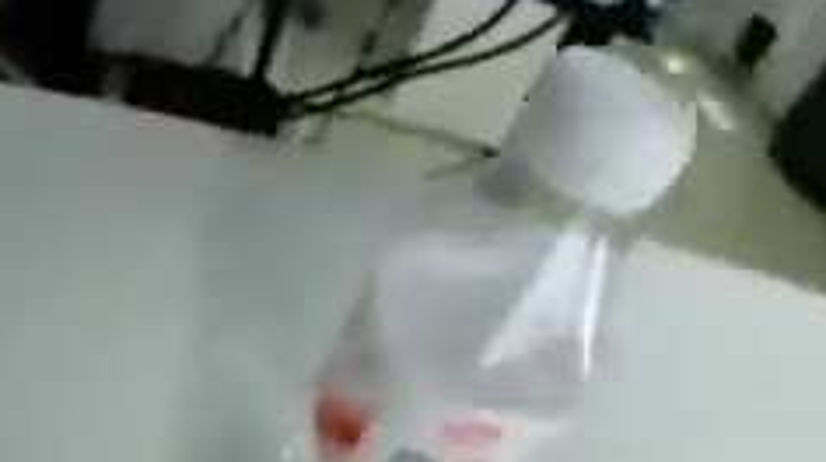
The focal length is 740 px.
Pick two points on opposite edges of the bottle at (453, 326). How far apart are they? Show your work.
True span ≈ 5.3 cm
Opposite edges: (369, 282), (580, 394)
Apparent span = √((580 − 369)² + (394 − 282)²) = 239 px
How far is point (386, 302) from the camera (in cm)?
16.3
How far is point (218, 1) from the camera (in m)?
1.59
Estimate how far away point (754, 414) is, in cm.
36.7
